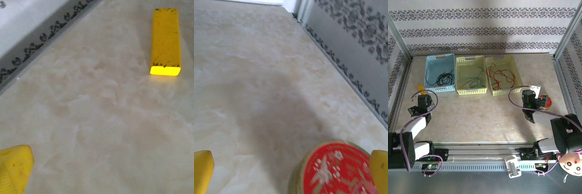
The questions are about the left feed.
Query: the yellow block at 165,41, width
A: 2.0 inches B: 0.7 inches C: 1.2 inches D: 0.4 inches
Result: C
